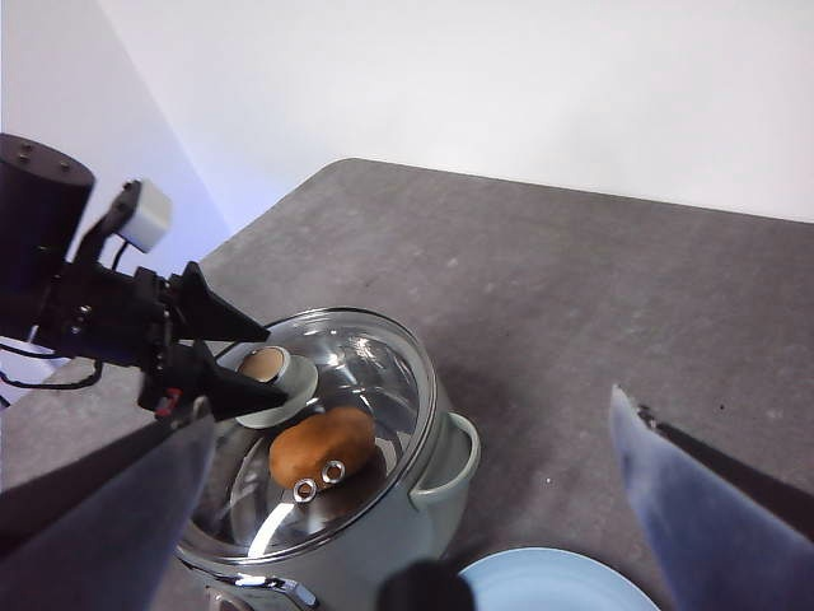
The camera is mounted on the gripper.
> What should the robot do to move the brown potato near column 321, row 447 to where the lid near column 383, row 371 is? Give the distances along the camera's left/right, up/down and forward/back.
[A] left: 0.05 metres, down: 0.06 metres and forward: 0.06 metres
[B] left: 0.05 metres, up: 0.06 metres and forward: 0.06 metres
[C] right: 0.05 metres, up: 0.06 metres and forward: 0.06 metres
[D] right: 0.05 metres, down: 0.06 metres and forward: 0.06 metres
C
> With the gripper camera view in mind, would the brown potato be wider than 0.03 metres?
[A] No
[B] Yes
B
